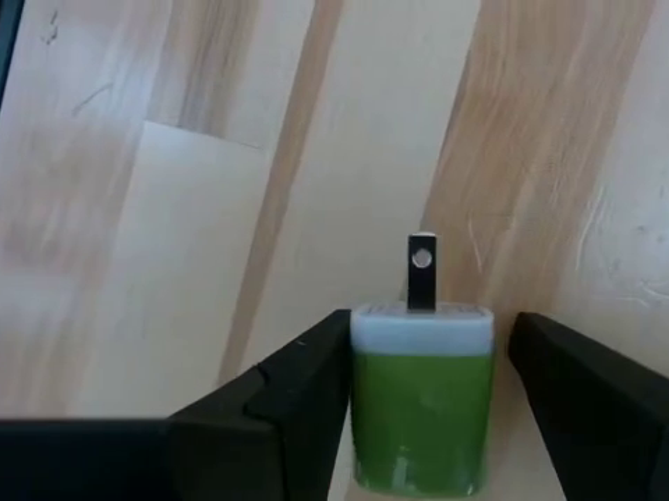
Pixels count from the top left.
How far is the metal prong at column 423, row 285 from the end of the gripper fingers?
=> around 2.5 centimeters
